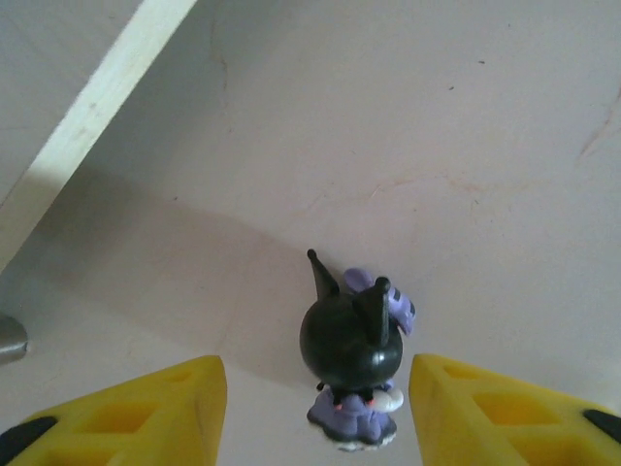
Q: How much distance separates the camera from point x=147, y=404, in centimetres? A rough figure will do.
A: 7 cm
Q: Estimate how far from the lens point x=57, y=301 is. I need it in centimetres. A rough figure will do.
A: 20 cm
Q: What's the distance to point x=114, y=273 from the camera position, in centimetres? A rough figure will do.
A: 19 cm
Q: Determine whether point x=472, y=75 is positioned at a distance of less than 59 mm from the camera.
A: No
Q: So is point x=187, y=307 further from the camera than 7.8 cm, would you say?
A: Yes
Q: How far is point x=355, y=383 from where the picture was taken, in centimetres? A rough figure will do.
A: 12 cm
